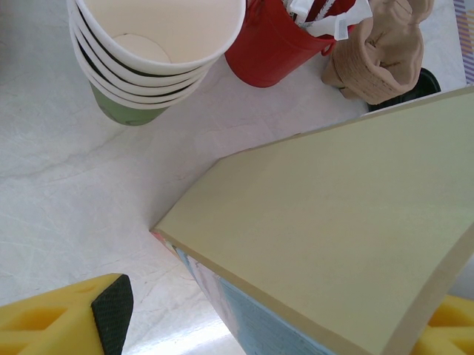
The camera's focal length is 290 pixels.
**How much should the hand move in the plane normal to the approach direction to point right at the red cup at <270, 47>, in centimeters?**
right by 3.7 / up by 6.3

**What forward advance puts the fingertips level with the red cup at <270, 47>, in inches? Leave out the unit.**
9.6

